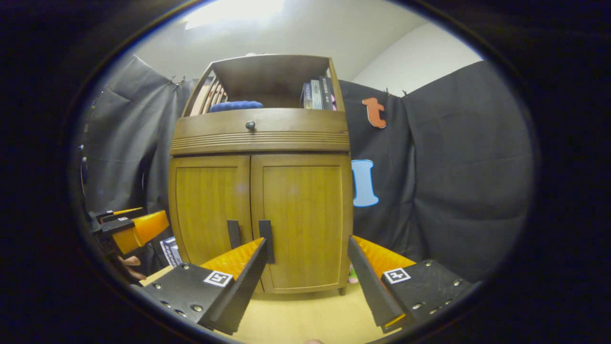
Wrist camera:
How far off is pixel (x=366, y=215) from whoever took this picture?
a. 130.3 cm b. 80.9 cm
Answer: b.
depth of pixel (x=194, y=172)
a. 9.4 cm b. 65.6 cm c. 18.0 cm d. 34.4 cm
Answer: d.
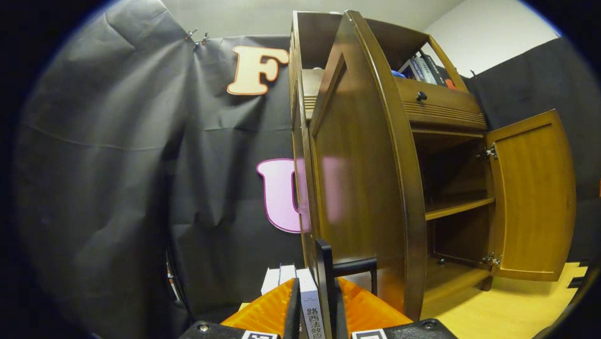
How far off is pixel (x=180, y=216) from whoever took this picture?
a. 74.8 cm b. 50.6 cm
Answer: b.
depth of pixel (x=231, y=90)
a. 34.6 cm b. 73.3 cm
Answer: b.
